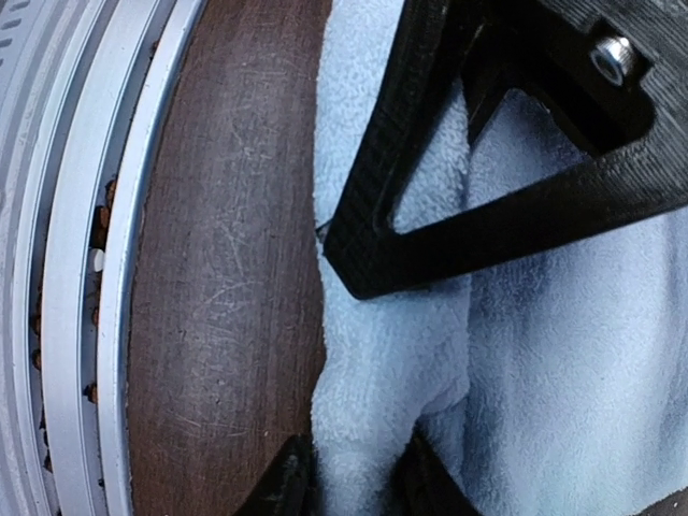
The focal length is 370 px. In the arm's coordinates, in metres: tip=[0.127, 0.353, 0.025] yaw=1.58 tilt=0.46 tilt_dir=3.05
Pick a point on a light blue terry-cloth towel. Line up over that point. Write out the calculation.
Light blue terry-cloth towel: at (539, 368)
Going straight down, the gripper lands at: (355, 451)
Offset right in the image ≈ 0.057 m
Offset up in the image ≈ 0.019 m
Image right, in the arm's axes = (cos(yaw), sin(yaw)) = (cos(1.58), sin(1.58)) = (-0.009, 1.000)
Image up, in the arm's axes = (-sin(yaw), cos(yaw)) = (-1.000, -0.009)
Move = offset right × image right + offset up × image up = 0.057 × (-0.009, 1.000) + 0.019 × (-1.000, -0.009) = (-0.020, 0.057) m
New position = tip + move = (0.127, 0.353) + (-0.020, 0.057) = (0.107, 0.410) m
Length of the move = √((-0.020)² + 0.057²) = 0.060 m
Already lined up (within 0.02 m)? 0.060 ≥ 0.02, so no
